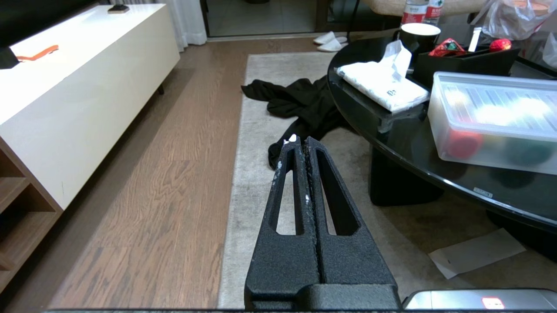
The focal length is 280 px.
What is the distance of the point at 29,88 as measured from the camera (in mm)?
692

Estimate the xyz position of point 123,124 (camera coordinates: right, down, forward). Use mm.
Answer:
(-590, -123, 1025)

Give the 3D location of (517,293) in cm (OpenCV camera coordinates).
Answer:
(39.9, 23.3, 47.0)

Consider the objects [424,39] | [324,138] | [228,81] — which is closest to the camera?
[424,39]

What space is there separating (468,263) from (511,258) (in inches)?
4.76

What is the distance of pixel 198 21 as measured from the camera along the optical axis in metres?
2.017

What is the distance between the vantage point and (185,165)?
41.66 inches

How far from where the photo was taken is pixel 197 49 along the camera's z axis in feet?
6.694

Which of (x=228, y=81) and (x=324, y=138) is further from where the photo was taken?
(x=228, y=81)

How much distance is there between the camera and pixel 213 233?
0.831 meters

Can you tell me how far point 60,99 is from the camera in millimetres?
727

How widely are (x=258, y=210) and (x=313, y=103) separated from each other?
1.839 feet

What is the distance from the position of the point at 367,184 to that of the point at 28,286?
103.3cm

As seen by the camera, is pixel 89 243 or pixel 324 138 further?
pixel 324 138

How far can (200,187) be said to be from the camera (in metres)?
0.975

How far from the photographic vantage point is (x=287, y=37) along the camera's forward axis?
2203mm

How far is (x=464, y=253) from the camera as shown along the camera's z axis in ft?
2.523

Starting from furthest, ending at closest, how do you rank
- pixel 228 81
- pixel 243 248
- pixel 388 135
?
pixel 228 81 → pixel 243 248 → pixel 388 135

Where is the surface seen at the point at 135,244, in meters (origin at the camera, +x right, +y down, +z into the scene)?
(-0.431, 0.257, 0.811)

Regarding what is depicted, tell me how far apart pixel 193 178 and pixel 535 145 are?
92.1cm

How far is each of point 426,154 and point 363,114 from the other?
14.2 cm

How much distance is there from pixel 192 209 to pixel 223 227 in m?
0.128

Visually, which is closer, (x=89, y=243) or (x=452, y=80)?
(x=452, y=80)
